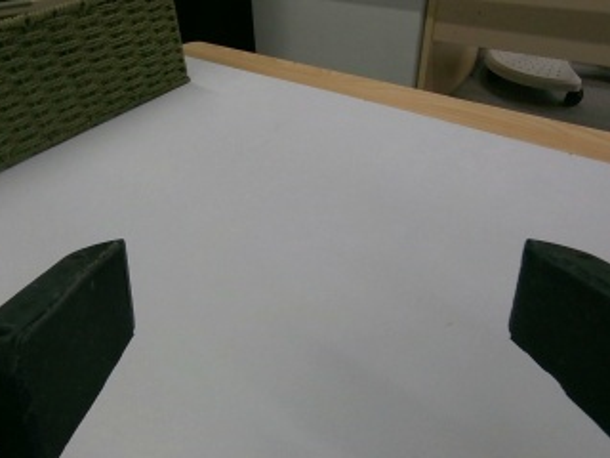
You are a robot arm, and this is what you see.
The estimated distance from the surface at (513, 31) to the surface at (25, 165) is one hundred thirty-six centimetres.
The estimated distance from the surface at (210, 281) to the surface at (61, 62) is twenty-nine centimetres.
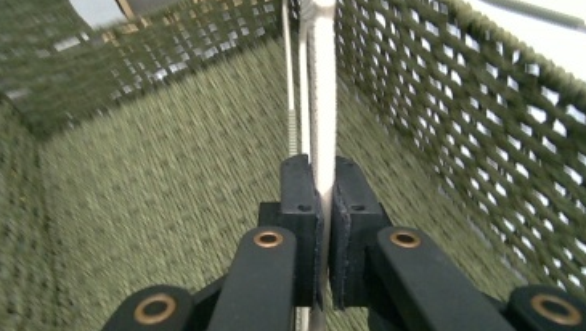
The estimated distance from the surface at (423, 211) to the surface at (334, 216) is sixteen centimetres.
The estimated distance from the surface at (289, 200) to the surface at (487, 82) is thirteen centimetres.
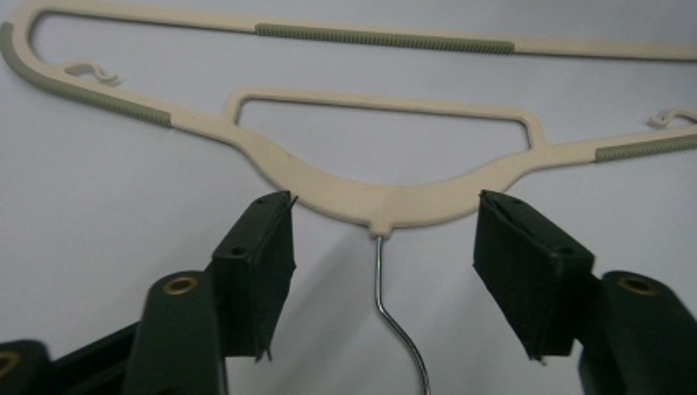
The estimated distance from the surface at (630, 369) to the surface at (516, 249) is three centimetres.
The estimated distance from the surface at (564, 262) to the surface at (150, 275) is fourteen centimetres.
